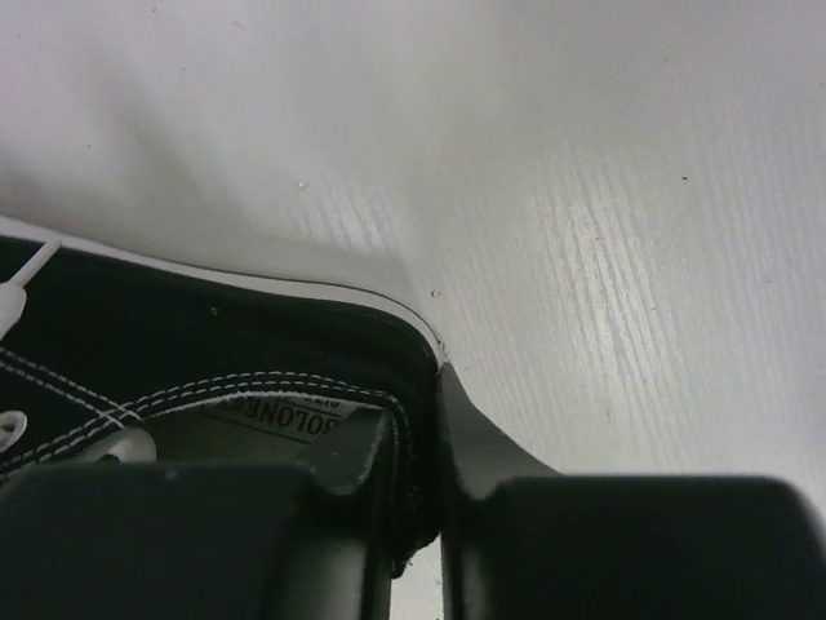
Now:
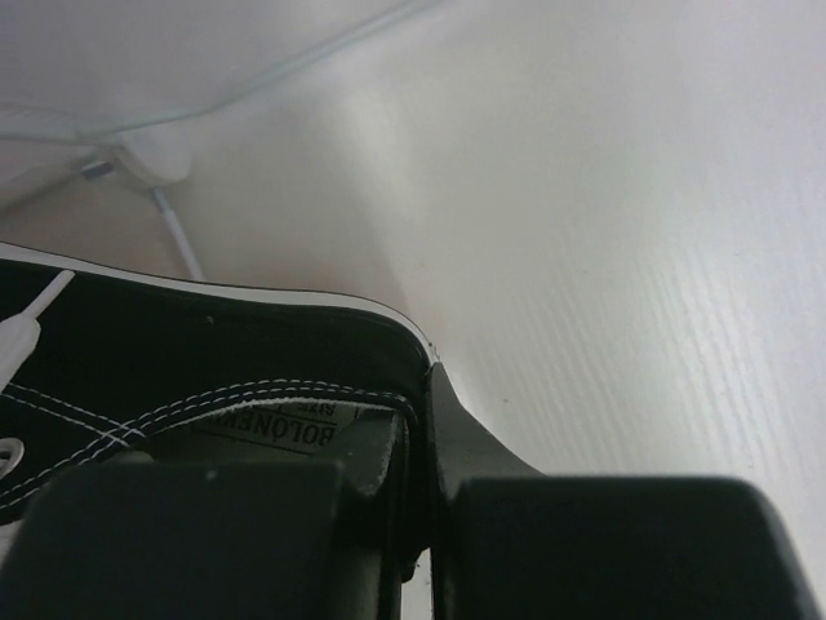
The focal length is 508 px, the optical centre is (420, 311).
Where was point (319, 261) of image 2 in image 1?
out of view
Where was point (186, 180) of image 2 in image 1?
out of view
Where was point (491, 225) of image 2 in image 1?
out of view
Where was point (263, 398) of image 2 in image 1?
moved
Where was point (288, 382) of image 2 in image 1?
moved
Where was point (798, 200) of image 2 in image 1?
out of view
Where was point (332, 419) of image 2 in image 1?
moved
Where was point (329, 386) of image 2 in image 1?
moved
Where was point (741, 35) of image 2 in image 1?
out of view
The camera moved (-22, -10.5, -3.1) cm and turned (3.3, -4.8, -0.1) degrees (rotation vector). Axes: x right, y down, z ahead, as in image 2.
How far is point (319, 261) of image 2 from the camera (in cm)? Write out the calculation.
In image 1: out of view, so can't triangulate
Depth by eye ~ 19.9 cm
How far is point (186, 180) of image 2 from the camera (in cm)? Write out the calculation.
In image 1: out of view, so can't triangulate
Depth by eye ~ 19.7 cm
